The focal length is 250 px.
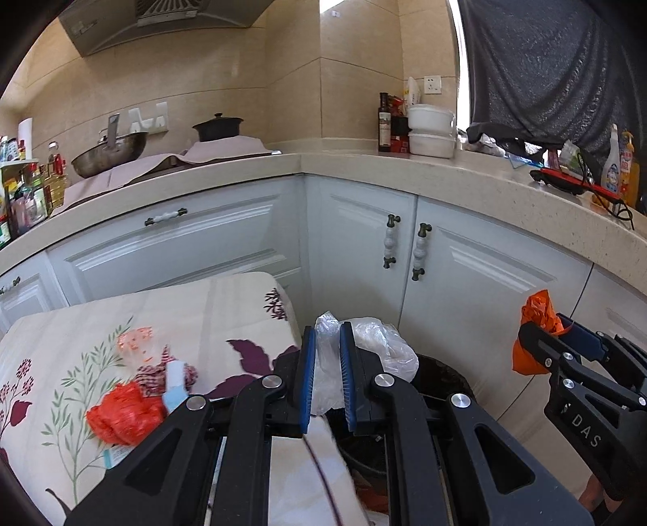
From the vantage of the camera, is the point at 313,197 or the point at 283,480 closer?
the point at 283,480

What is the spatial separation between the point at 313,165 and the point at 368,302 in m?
0.403

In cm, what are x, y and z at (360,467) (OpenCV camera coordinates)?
(4.8, 27.7, 26.7)

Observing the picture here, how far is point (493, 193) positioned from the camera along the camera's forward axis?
0.286 meters

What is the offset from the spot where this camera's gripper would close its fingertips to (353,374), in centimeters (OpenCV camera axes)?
(1.0, 0.2, -4.8)

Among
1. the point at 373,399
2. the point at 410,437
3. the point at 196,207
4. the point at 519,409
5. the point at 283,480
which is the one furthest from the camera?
the point at 196,207

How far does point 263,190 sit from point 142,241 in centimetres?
37.3

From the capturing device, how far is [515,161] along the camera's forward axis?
0.598 meters

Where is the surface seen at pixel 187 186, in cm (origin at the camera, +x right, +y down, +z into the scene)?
(-34.9, -21.2, 52.4)

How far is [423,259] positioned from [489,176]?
0.740 feet

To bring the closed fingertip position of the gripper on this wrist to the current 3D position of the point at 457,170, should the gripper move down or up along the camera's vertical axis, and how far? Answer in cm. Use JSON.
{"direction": "up", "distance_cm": 19.0}

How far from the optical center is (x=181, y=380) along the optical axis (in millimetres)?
173

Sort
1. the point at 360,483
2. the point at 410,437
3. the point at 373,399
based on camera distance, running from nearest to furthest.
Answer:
the point at 410,437 → the point at 373,399 → the point at 360,483

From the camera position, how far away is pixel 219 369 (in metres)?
0.234

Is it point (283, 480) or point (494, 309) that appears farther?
point (494, 309)

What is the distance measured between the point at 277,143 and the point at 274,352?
1.049m

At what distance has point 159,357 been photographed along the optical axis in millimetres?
237

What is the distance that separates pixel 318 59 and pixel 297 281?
2.699 feet

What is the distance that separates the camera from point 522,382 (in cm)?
32.6

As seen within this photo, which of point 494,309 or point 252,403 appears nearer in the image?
point 252,403

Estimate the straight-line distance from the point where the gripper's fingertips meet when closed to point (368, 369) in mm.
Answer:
46

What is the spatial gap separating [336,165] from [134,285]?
2.059 ft

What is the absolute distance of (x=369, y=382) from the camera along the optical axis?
0.257ft

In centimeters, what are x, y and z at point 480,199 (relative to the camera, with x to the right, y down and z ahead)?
(22.9, -10.8, 30.8)

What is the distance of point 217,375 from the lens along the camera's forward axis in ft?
0.741

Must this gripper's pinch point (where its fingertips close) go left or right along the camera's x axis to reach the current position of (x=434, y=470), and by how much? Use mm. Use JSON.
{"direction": "right", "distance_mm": 25}

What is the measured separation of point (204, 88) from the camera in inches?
32.33
